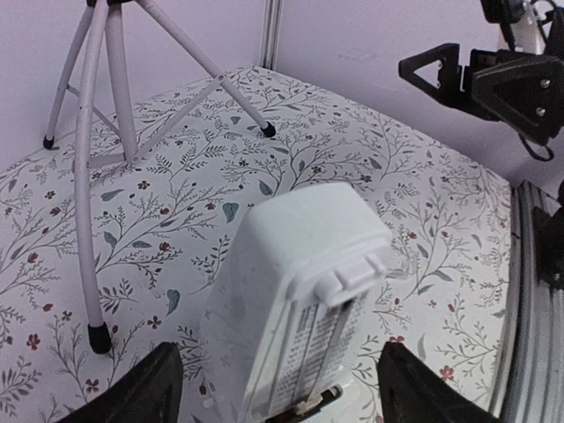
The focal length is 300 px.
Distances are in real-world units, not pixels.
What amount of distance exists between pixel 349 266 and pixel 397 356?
0.04 metres

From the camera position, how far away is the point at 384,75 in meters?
0.63

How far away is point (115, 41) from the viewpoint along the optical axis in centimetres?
23.3

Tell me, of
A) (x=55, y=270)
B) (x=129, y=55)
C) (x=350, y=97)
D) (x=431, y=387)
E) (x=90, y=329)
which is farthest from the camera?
(x=350, y=97)

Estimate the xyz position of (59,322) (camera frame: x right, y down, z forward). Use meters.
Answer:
(-0.210, 0.110, 0.219)

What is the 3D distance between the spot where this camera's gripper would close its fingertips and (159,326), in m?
0.19

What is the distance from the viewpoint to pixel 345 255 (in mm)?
76

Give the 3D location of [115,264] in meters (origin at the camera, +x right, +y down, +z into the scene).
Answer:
(-0.170, 0.059, 0.277)

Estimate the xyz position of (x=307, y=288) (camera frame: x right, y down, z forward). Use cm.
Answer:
(0.7, 2.0, 7.3)

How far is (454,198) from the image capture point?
43.3 cm

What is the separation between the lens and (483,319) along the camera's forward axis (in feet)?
0.91

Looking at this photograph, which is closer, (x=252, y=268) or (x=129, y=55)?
(x=252, y=268)

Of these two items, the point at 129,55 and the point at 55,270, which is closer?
the point at 55,270

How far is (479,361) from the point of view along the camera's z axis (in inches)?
9.37

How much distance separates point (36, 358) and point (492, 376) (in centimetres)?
44.7

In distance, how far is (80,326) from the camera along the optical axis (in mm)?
223

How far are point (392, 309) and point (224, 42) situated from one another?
66.1cm

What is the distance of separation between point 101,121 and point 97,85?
0.07 metres

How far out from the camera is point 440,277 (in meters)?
0.32

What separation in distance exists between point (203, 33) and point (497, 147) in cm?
70.2

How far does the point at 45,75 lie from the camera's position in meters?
0.35

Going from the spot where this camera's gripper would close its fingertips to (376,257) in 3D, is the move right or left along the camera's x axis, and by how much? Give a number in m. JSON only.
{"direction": "right", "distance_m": 0.026}

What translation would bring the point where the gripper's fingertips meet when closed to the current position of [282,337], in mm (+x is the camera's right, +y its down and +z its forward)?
(1, -14, -11)

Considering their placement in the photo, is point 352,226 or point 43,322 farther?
point 43,322

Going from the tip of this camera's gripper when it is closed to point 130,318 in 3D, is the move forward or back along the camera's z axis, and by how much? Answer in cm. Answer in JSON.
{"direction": "forward", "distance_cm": 14.6}

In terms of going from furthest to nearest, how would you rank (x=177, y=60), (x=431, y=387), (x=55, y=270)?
(x=177, y=60)
(x=55, y=270)
(x=431, y=387)

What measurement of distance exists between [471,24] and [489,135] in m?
0.25
